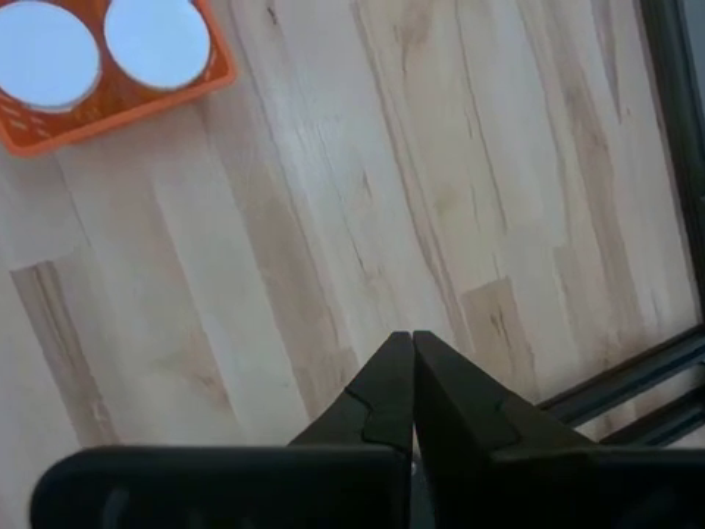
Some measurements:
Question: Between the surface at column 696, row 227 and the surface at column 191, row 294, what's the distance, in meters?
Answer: About 0.412 meters

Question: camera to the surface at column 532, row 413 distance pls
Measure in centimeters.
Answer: About 6.5 centimeters

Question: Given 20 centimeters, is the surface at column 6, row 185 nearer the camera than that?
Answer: No

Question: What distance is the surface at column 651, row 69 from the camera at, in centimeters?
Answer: About 38.8 centimeters

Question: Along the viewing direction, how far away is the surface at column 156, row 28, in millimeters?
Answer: About 223 millimeters

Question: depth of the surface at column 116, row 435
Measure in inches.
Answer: About 11.4 inches

